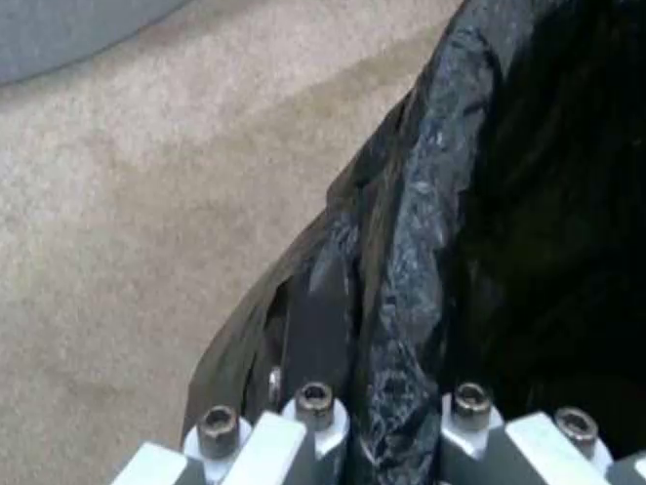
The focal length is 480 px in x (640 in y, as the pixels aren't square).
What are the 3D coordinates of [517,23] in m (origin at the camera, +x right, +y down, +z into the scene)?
(0.052, -0.044, 0.130)

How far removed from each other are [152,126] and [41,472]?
10.69 inches

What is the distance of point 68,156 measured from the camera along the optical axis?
1.529ft

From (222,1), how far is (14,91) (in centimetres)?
24.8

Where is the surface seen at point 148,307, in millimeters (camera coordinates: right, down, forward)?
(-157, 44, 425)

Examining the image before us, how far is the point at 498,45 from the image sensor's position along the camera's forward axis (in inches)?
5.00

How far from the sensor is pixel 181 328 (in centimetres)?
42.4

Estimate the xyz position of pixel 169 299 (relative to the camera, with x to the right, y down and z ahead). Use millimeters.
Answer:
(-140, 39, 433)

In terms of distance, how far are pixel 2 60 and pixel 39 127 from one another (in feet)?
0.172

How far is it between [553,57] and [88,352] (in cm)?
38.3

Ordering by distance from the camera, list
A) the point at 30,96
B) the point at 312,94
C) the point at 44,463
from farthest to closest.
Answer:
the point at 312,94 > the point at 30,96 > the point at 44,463

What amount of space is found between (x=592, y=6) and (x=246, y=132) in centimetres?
42.5

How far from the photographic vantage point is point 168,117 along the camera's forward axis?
514 millimetres

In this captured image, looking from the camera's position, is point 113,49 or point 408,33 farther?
point 408,33

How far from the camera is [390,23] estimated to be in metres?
0.691

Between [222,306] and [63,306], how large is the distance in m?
0.134

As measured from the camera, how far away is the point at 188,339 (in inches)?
16.63

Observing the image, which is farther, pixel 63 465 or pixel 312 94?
pixel 312 94

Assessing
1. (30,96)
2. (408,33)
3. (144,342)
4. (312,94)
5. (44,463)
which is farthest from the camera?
(408,33)

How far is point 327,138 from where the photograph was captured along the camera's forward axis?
1.873ft

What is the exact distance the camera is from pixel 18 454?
35.3 centimetres

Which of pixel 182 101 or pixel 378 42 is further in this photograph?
pixel 378 42

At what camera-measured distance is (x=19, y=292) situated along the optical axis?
403 mm
